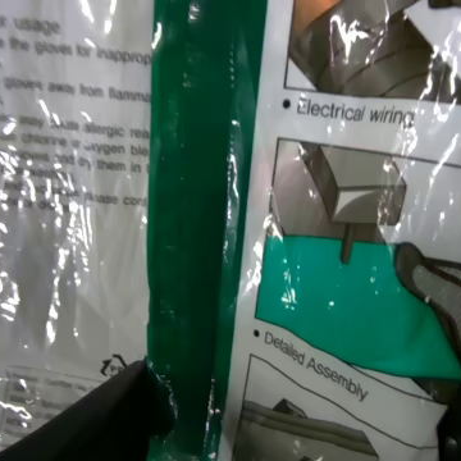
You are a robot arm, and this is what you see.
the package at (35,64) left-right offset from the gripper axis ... 6 centimetres to the left
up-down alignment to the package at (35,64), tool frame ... 7 centimetres up
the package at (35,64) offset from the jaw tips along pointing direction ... 3 centimetres
